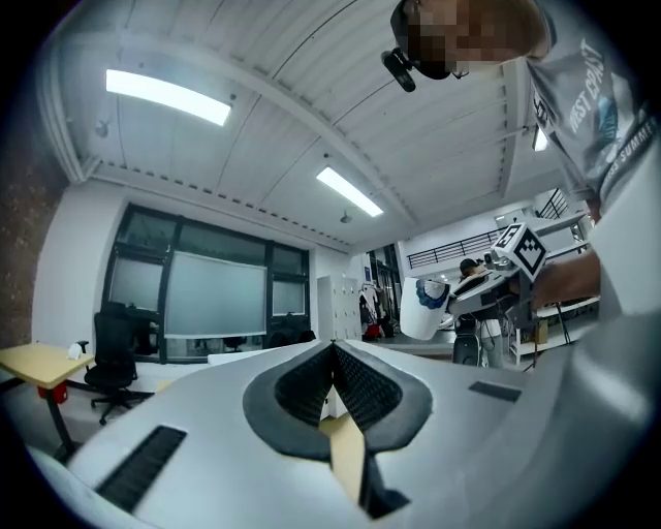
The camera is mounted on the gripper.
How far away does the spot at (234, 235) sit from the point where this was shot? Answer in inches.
That's 104.2 inches.
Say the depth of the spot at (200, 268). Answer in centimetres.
Somewhere near 206.8 centimetres.
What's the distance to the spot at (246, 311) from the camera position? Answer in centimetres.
Its depth is about 245.9 centimetres.
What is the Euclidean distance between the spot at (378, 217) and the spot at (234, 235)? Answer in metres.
Roughly 2.859 metres in a straight line.
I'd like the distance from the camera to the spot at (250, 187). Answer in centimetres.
I'd estimate 204.2 centimetres.
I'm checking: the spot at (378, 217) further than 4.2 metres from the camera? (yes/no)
no
